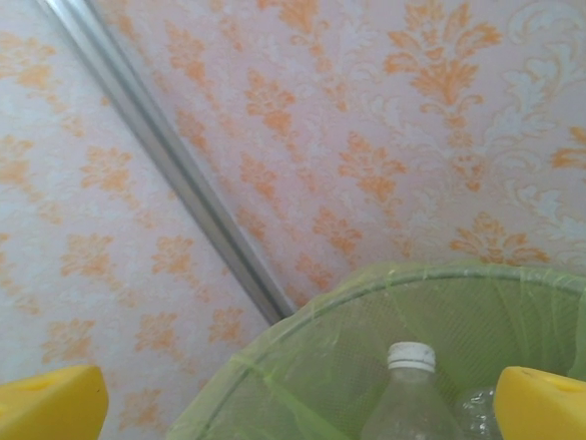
Operator: To push the white cap at x=406, y=355 off the farther of the photo's left and right edges, which side of it do I poke, right or left? Return JSON.
Robot: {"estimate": "right"}
Operator: To back off from the white cap at x=406, y=355, should the gripper head right or left in the camera's view? Return JSON.
Robot: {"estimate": "left"}
